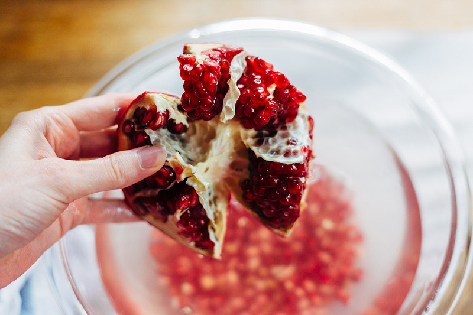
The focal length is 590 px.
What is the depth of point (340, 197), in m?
0.367
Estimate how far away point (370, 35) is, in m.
0.403
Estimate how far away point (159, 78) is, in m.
0.379
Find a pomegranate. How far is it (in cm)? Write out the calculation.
Pixel: (220, 146)
Endpoints: (180, 242), (258, 57)
Size in pixels = √((258 − 180)² + (242 − 57)²) = 201 px
True size ≈ 9.6 cm
Depth = focal length × true size / size in pixels = 590 × 9.6 / 201 = 28.2 cm
